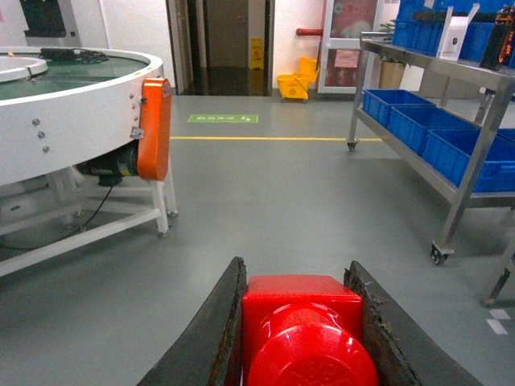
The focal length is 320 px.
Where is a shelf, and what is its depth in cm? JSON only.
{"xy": [418, 157], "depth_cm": 181.0}
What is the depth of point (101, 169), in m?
1.409
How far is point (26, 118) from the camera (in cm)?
98.1
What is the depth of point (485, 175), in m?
1.425
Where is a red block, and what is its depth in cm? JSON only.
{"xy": [303, 321], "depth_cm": 7.3}
